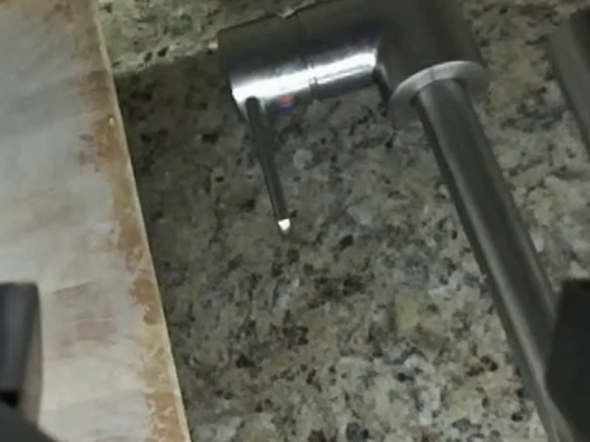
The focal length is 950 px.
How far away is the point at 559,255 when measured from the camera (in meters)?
0.475

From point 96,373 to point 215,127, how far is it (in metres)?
0.177

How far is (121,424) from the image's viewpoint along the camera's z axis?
0.394 m

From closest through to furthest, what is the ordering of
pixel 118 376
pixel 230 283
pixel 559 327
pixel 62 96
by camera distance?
pixel 559 327 → pixel 118 376 → pixel 62 96 → pixel 230 283

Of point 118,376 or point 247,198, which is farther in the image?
point 247,198

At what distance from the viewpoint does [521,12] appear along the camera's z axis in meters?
0.541

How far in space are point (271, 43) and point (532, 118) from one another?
14.2cm

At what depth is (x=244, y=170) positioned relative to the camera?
51.4 centimetres

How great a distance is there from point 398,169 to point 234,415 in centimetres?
15.3

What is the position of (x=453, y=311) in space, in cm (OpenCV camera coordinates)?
(7.2, 4.3, 46.7)

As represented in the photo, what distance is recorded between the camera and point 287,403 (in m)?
0.453

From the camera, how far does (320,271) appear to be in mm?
483

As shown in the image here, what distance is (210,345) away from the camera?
47.1cm

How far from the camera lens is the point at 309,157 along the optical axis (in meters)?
0.513

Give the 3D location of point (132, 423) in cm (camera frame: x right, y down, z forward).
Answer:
(-6.8, 8.5, 39.4)

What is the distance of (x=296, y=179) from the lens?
0.508 meters

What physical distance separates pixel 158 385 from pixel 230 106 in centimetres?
19.0

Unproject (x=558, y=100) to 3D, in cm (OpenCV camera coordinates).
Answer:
(13.0, -6.1, 51.4)

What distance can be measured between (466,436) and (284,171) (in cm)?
16.1

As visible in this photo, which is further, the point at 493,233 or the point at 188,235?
the point at 188,235

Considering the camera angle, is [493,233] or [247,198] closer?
[493,233]

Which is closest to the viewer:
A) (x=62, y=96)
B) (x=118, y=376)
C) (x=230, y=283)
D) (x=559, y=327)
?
(x=559, y=327)

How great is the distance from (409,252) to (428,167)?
0.160 feet
